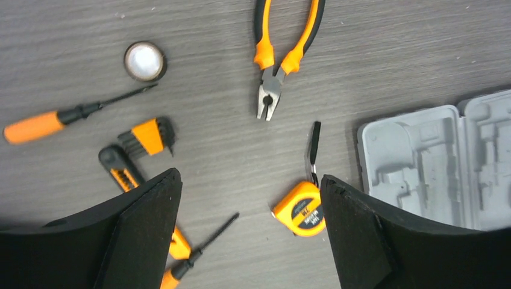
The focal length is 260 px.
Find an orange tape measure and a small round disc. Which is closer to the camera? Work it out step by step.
Orange tape measure: pixel (300, 209), depth: about 30.6 cm
Small round disc: pixel (144, 60), depth: about 27.2 cm
Comparison: 27.2 < 30.6
Closer to the camera: small round disc
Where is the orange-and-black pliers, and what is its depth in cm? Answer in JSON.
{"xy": [293, 61], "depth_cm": 27.8}
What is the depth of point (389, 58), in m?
0.308
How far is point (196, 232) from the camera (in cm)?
32.1
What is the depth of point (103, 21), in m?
0.273
